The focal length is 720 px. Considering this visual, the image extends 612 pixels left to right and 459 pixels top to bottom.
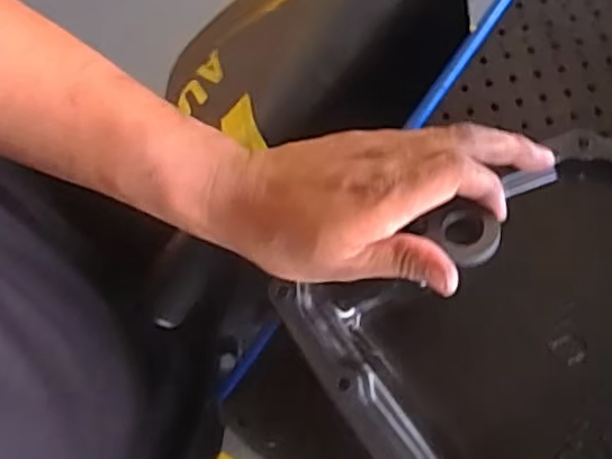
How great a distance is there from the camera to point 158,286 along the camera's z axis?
1.629 feet

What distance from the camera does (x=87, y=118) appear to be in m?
0.37

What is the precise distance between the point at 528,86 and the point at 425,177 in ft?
0.42

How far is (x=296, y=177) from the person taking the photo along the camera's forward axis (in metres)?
0.37

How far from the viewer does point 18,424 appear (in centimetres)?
33.7

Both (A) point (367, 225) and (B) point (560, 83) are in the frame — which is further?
(B) point (560, 83)

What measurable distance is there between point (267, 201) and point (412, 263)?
81mm

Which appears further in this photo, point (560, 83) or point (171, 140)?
point (560, 83)

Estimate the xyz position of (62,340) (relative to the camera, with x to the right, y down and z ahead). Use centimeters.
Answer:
(-11.6, 5.2, 37.8)

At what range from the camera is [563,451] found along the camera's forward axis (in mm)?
409

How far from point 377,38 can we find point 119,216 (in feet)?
0.69

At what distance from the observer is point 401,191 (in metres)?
0.35

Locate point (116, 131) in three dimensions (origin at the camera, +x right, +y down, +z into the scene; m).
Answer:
(-0.092, -0.050, 0.370)

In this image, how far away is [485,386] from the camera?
1.499ft

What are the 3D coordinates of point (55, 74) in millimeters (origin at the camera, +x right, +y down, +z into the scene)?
(-120, -77, 365)

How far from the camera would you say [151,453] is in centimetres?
51.1

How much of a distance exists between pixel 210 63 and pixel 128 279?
171 millimetres

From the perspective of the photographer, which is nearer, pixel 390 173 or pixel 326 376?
pixel 390 173

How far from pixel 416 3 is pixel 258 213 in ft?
0.64

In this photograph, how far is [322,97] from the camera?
0.47m

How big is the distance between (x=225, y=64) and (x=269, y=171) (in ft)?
0.59
